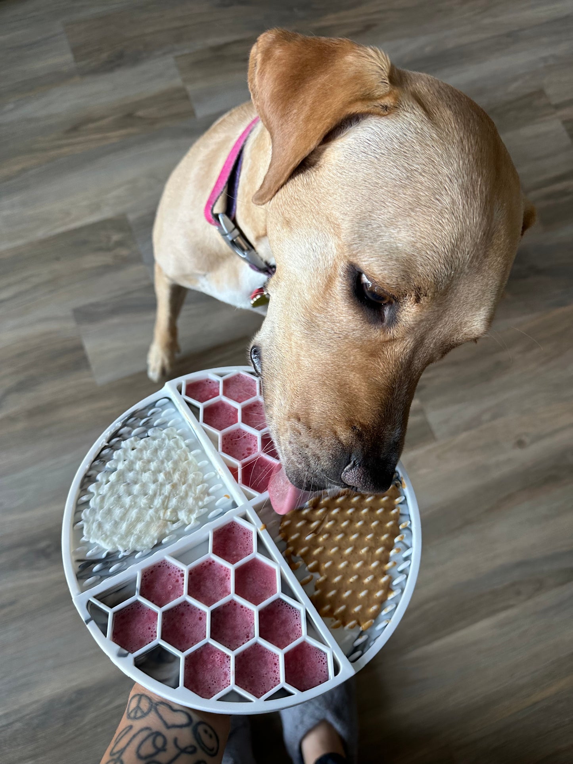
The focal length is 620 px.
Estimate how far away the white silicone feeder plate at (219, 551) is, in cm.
36.6
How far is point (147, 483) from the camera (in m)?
0.380
